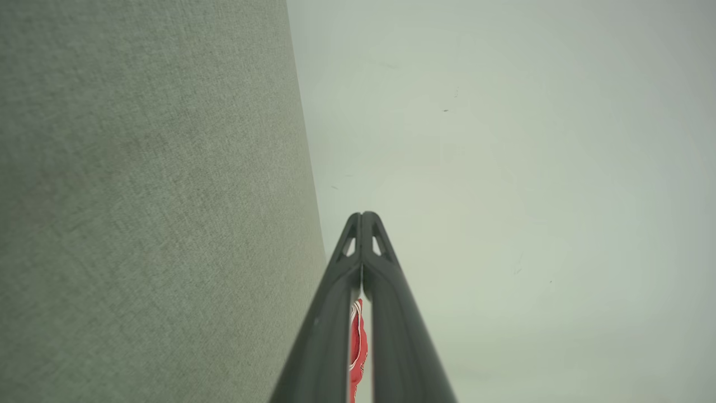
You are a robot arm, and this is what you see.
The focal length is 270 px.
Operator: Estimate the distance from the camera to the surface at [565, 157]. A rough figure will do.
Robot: ~50 centimeters
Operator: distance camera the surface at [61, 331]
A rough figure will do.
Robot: ~12 centimeters
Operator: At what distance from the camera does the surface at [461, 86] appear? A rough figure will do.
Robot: ~46 centimeters
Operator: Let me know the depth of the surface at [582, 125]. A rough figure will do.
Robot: ~47 centimeters
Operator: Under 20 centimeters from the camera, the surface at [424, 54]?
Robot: No
